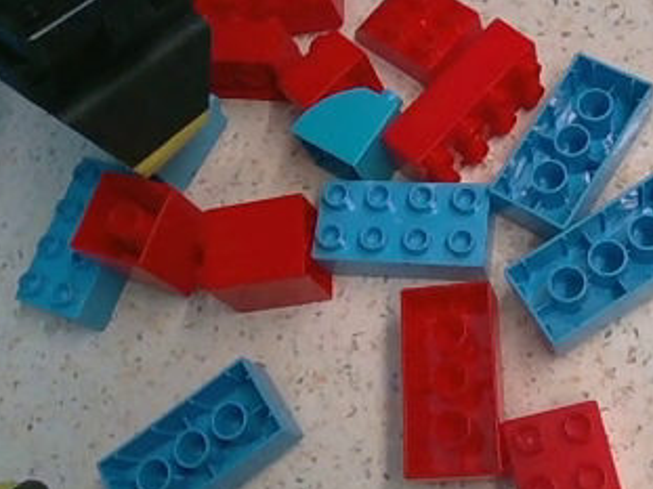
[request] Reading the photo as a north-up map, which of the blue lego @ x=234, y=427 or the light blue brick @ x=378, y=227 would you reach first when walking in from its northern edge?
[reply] The light blue brick
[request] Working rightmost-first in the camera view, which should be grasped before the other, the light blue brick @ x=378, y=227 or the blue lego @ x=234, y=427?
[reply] The light blue brick
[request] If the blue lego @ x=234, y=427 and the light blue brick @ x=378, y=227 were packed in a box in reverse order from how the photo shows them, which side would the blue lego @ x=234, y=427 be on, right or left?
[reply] Right
